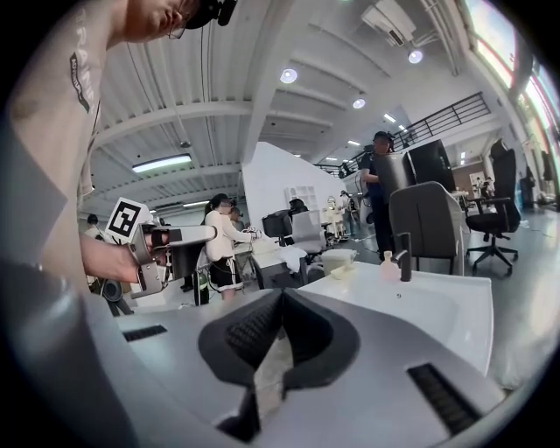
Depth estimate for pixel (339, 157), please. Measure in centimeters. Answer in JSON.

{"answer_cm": 727.1}

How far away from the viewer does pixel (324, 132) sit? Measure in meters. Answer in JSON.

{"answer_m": 6.696}

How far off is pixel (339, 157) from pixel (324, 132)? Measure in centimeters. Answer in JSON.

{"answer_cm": 176.2}

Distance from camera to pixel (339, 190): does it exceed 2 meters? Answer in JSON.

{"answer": true}

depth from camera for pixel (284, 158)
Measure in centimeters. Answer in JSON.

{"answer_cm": 403.9}

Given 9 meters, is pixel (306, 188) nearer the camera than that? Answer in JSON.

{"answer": true}

